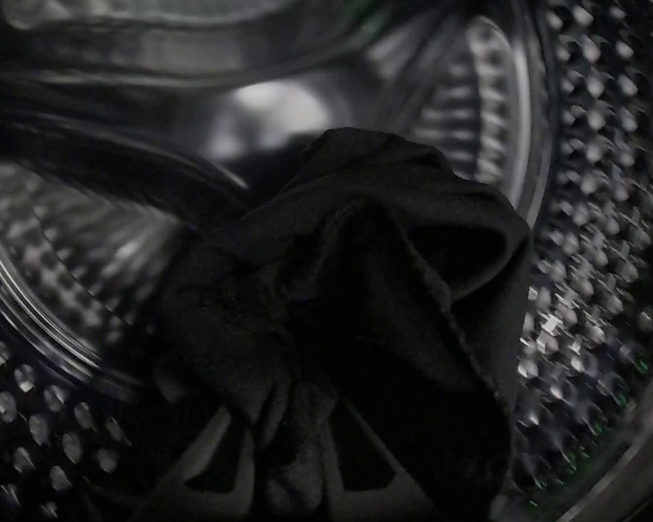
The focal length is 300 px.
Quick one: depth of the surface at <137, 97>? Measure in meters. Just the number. 0.12
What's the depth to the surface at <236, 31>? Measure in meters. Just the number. 0.12
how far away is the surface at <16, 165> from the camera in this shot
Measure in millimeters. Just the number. 116
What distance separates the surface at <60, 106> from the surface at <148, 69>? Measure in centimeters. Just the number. 6
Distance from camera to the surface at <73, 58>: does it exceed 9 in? no
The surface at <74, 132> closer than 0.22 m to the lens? yes
